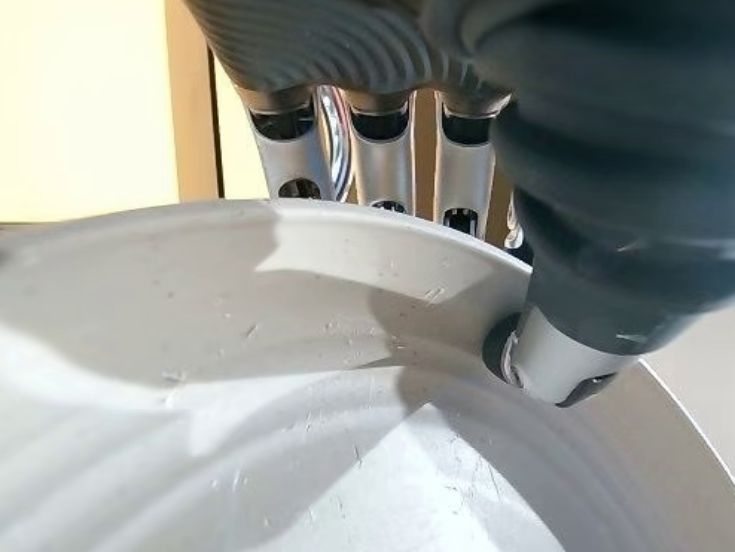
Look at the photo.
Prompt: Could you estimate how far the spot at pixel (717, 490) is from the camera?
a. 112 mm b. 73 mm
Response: a. 112 mm

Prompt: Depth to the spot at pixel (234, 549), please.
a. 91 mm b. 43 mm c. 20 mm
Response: a. 91 mm

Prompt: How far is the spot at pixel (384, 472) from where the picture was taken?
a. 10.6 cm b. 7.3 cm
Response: a. 10.6 cm

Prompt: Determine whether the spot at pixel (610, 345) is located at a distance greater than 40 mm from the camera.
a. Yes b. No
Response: a. Yes

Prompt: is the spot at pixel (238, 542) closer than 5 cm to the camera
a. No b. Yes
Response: a. No

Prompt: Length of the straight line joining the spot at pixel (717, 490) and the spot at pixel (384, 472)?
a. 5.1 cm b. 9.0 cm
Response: b. 9.0 cm

